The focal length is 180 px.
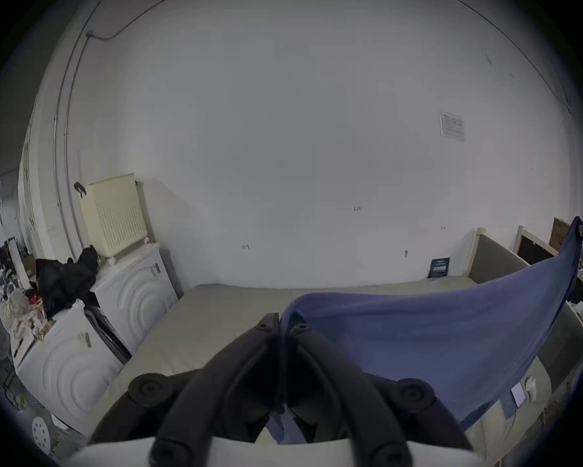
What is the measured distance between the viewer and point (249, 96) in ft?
2.509

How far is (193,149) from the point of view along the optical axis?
88.2 centimetres

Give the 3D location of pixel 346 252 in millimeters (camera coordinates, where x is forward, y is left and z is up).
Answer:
(1014, -314, -105)

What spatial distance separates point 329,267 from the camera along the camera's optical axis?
1.052m

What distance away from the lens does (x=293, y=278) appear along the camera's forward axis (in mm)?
1099

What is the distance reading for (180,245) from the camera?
1.108 meters

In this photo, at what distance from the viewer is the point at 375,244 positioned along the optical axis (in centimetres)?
98.4

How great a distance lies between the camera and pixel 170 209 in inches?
40.37

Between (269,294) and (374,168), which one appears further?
(269,294)

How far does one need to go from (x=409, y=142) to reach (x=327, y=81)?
528 mm

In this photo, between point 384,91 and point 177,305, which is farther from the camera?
point 177,305

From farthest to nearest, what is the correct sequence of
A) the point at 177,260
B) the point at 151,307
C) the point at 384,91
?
the point at 177,260 → the point at 151,307 → the point at 384,91

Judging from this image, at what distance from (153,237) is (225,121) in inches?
37.50

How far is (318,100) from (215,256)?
1.069 metres

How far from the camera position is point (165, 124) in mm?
824

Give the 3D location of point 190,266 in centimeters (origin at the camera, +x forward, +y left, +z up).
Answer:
(115.7, 71.2, -22.7)

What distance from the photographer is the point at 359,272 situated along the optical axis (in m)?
1.048

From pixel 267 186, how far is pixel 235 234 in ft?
1.116

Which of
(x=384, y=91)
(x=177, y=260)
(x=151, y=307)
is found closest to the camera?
(x=384, y=91)

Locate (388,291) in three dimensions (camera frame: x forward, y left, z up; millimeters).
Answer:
(961, -574, -335)

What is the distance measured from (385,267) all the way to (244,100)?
123.7cm

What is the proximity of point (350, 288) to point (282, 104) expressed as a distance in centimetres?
109.1

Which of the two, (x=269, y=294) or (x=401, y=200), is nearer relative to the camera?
(x=401, y=200)
